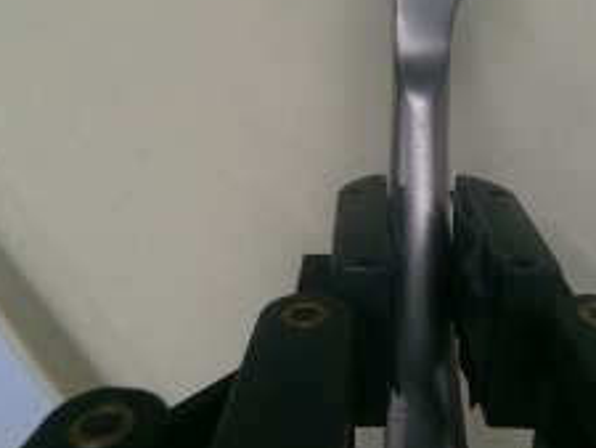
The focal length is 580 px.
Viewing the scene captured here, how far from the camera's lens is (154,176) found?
0.494 feet

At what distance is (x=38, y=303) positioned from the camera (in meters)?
0.15

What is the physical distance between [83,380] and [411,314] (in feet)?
0.28

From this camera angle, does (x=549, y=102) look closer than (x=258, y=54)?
Yes

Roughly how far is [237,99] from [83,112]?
0.04 m

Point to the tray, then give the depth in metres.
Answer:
(144, 94), 0.157 metres

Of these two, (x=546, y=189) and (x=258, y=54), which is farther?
(x=258, y=54)

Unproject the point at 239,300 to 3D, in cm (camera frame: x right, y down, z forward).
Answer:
(-1.3, 1.8, 13.8)

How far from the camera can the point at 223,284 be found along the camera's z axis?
0.14 m

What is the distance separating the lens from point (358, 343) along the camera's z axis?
0.260 ft

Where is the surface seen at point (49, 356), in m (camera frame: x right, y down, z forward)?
(-0.054, 0.029, 0.136)

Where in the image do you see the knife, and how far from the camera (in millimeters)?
(425, 133), 95 millimeters

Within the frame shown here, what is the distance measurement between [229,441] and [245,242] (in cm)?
8.8

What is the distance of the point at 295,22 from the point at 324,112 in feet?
0.09

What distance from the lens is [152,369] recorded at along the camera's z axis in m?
0.14

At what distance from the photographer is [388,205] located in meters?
0.10

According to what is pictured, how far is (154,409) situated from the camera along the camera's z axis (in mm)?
64

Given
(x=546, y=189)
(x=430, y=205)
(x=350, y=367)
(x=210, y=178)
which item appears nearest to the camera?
(x=350, y=367)

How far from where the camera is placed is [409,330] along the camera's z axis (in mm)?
88
